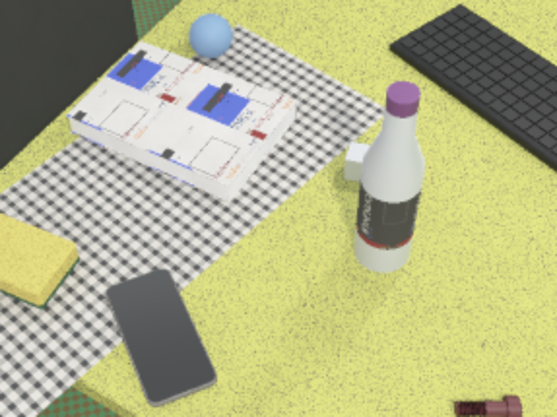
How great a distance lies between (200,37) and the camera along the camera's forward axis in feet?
3.787

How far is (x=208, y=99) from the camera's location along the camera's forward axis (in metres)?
1.103

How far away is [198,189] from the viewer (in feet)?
3.443

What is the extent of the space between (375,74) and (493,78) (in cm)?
14.5

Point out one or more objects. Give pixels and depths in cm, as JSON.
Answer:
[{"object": "keyboard", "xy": [521, 92], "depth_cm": 112.5}, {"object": "book", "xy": [183, 119], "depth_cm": 108.2}, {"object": "bolt", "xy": [491, 408], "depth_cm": 85.3}, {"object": "phone", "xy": [160, 338], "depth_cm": 91.2}]

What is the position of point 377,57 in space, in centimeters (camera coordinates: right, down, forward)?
(12.8, -19.7, 119.3)

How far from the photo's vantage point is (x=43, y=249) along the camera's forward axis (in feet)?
3.140

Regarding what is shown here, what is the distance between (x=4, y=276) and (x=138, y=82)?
12.43 inches

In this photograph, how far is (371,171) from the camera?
34.35 inches

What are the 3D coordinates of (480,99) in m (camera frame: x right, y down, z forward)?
(0.243, -0.132, 1.118)

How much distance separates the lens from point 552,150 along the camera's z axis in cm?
106.3

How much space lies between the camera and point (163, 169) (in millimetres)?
1062

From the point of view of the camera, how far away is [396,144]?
0.844m
